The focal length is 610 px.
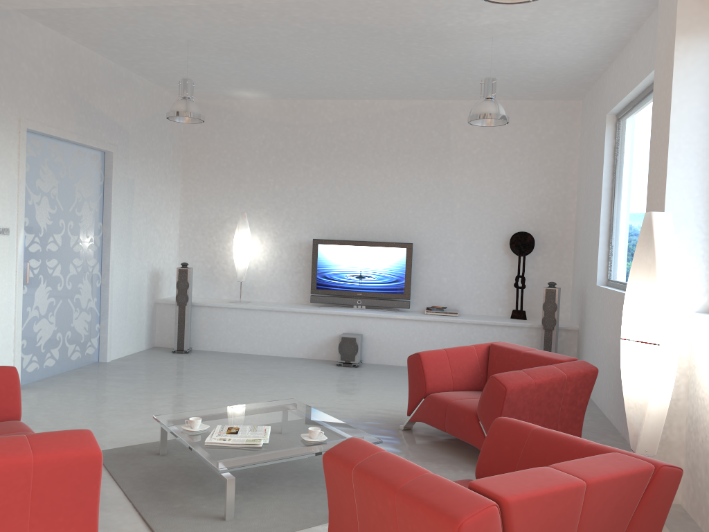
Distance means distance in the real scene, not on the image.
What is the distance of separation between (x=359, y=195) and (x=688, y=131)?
5120mm

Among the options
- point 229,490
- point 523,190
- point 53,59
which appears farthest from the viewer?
point 523,190

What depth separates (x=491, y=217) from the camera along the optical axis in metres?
8.16

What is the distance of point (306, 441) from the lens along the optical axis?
3.80 meters

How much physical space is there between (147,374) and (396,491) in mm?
5170

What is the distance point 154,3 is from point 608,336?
16.2 ft

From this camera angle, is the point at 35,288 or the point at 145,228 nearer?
the point at 35,288

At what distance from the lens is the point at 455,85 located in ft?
24.5

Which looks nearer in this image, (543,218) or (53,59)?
(53,59)

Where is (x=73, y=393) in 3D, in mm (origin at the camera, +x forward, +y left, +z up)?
(5782, 2650, -1203)

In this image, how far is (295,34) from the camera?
19.3 feet

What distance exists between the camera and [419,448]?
4657 mm

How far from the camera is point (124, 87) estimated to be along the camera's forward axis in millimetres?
7365

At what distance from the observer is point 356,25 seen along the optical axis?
555 cm

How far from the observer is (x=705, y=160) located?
3736 millimetres

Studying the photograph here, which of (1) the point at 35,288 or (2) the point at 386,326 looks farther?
(2) the point at 386,326

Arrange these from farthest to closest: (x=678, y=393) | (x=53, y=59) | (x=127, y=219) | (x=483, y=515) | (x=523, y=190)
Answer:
(x=523, y=190) → (x=127, y=219) → (x=53, y=59) → (x=678, y=393) → (x=483, y=515)

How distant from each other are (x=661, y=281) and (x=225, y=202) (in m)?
6.57

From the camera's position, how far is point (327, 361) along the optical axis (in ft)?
25.8

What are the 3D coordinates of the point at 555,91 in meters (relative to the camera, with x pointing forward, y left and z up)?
(7.51, -2.46, 2.14)

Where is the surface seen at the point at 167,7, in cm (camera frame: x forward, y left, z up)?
(534, 163, 224)

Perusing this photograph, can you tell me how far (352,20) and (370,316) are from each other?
3707 mm

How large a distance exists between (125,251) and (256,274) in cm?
188
